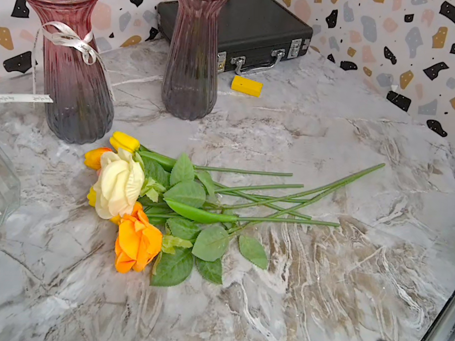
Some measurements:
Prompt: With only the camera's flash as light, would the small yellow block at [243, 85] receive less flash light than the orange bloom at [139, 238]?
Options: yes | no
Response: yes

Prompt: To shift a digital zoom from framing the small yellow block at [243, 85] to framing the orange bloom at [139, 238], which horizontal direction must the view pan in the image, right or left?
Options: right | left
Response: left

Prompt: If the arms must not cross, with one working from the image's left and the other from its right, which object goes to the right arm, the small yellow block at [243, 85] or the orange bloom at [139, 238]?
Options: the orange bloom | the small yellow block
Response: the small yellow block

